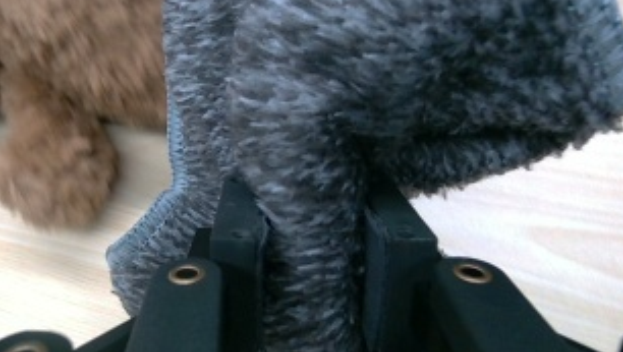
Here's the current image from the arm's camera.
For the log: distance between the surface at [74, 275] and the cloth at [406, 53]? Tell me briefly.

20.6 cm

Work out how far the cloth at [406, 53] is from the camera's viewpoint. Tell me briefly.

7.3 cm, roughly.

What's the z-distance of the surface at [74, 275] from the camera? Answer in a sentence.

It's 21.2 cm away.

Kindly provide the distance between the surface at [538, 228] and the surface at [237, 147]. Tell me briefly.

About 18.2 cm, straight-line.

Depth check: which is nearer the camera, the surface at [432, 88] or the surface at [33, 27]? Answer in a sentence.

That would be the surface at [432, 88].

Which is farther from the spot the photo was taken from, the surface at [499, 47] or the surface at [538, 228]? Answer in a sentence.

The surface at [538, 228] sits farther back.

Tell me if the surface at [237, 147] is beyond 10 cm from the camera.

No

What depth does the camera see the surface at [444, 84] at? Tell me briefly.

8.1 cm from the camera.

